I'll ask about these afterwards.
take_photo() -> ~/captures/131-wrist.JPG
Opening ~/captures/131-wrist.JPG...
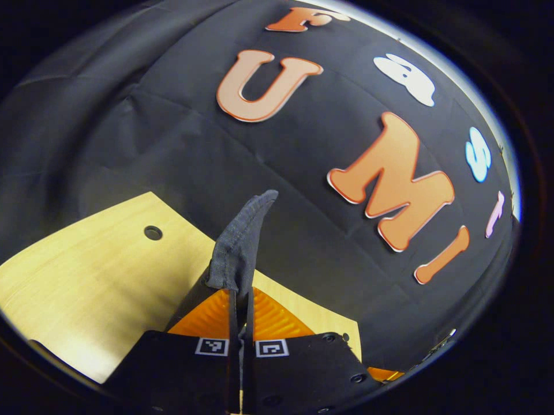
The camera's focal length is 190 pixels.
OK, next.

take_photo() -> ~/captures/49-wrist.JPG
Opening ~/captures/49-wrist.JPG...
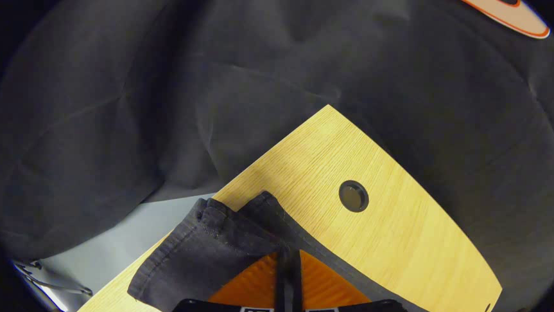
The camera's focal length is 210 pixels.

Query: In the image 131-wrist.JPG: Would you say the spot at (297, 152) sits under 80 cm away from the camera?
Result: yes
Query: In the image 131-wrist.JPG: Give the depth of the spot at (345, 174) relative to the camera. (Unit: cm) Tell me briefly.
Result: About 41.8 cm from the camera.
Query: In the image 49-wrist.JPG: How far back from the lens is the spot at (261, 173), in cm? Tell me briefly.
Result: Approximately 26.4 cm.
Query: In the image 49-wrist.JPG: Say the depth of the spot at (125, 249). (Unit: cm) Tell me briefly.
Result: That's 64.5 cm.
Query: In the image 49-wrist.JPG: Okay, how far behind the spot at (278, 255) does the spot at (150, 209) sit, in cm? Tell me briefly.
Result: I'd say 64.4 cm.
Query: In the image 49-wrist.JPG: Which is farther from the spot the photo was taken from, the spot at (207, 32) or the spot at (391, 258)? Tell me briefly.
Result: The spot at (207, 32) sits farther back.
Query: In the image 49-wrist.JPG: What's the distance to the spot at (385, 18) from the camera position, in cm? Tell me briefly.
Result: The depth is 24.7 cm.
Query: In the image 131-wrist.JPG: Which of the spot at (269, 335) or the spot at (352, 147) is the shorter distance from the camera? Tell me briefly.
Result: The spot at (269, 335), I think.
